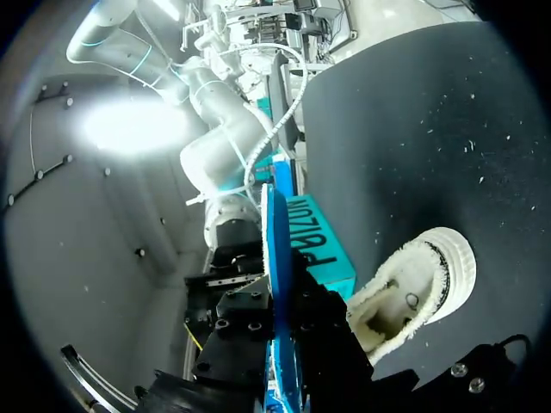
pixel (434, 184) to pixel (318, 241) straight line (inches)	13.0
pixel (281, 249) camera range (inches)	3.7
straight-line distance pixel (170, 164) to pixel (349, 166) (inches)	161.1
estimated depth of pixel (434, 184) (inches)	4.6
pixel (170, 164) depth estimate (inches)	131.9
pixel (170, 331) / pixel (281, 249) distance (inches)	128.8
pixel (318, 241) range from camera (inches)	16.9
